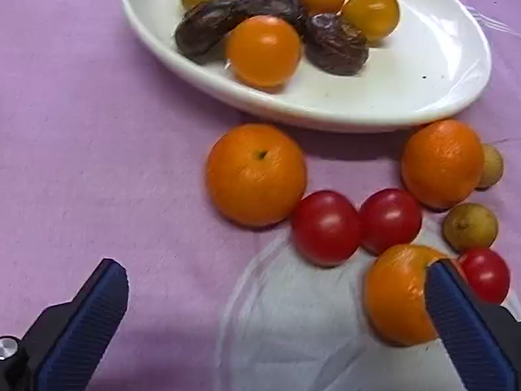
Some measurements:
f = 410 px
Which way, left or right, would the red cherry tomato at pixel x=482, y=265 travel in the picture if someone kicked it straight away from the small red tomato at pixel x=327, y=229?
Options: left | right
right

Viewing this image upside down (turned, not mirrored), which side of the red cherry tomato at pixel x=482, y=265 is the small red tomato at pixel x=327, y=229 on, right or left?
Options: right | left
right

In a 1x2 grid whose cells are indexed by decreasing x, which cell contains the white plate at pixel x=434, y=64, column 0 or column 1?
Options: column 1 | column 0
column 0

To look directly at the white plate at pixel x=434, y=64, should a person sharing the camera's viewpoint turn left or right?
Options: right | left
right

